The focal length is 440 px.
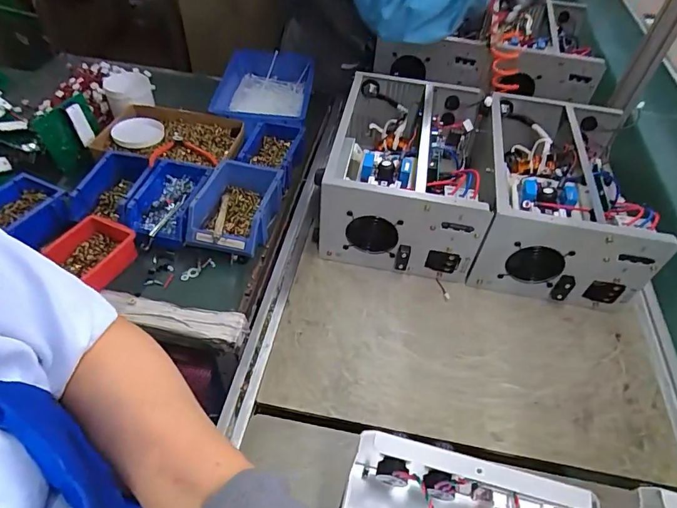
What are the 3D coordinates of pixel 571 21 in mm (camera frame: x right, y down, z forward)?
(666, -665, 1266)

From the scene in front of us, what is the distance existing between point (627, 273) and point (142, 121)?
95.2 cm

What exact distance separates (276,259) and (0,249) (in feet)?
1.87

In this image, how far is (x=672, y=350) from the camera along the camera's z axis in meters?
0.76

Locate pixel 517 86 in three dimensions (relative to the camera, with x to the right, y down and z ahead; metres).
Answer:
(0.424, -0.396, 1.047)

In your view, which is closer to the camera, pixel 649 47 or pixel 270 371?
pixel 270 371

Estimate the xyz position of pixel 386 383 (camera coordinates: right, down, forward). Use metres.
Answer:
(0.072, 0.196, 0.668)

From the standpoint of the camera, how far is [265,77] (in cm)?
114.0

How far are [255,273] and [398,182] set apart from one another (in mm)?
287

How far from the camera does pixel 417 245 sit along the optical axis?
74.2cm

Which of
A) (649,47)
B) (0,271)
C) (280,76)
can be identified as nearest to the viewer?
(0,271)

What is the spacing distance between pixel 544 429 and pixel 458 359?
0.15 meters

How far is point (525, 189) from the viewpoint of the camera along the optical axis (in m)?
0.72

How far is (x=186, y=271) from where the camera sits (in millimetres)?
745

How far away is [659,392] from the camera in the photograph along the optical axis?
680 mm

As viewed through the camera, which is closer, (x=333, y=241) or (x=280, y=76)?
(x=333, y=241)

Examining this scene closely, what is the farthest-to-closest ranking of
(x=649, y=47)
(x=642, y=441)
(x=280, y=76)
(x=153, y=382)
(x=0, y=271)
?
(x=280, y=76)
(x=649, y=47)
(x=642, y=441)
(x=153, y=382)
(x=0, y=271)

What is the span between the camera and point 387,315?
74.4 cm

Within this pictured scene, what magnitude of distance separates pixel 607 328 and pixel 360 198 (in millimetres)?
478

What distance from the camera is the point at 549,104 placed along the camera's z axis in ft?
2.87

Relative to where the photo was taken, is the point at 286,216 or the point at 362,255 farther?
the point at 286,216

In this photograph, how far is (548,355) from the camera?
709mm

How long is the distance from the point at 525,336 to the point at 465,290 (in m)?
0.12
